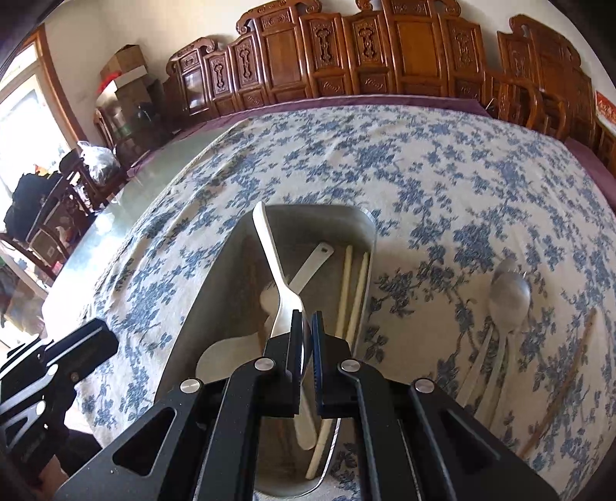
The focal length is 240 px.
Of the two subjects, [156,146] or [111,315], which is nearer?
[111,315]

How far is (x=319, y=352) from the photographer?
3.46 inches

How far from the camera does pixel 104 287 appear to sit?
29.8 cm

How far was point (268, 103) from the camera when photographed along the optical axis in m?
1.161

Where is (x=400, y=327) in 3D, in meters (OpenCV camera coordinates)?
(0.074, 0.053, 0.171)

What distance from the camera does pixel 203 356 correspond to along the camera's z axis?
15.6cm

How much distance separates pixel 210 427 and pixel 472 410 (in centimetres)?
17.0

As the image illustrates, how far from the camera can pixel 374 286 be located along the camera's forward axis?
0.199 m

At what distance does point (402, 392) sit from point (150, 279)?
1.059 ft

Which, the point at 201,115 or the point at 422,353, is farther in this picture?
the point at 201,115

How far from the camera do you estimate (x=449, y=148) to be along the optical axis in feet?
1.020

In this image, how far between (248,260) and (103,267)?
364 millimetres

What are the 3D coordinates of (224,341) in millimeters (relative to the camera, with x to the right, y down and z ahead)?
(-64, 63, 170)

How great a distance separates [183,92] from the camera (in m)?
1.244

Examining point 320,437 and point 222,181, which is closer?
point 320,437

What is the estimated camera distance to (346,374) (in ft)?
0.246

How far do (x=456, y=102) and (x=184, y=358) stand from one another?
1234 mm

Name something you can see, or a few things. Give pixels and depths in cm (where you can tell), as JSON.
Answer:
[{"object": "brown wooden chopstick", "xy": [565, 388]}, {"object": "long grey metal tray", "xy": [370, 227], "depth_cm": 17.8}, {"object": "flat white scoop", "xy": [312, 262], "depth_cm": 20.4}, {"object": "white plastic spoon", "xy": [270, 251]}, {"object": "silver metal spoon", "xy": [508, 297], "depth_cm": 14.3}]
